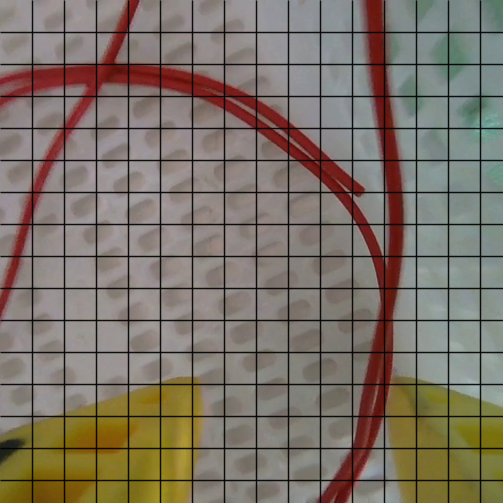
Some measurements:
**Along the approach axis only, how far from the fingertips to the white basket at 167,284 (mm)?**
40

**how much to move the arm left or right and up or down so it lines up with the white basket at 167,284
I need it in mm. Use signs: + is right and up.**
(-40, 6)

